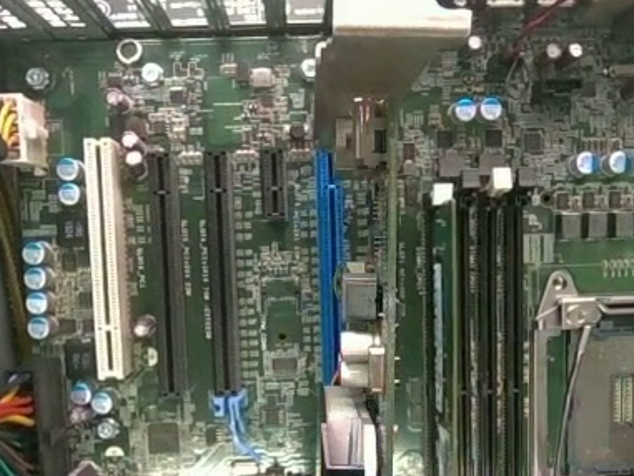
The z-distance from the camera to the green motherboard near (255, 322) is 25 centimeters.
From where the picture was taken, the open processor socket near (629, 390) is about 25 centimeters away.
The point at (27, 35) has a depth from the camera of 24 centimeters.
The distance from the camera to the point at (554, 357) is 25 centimeters.
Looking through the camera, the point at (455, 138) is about 25 centimeters away.
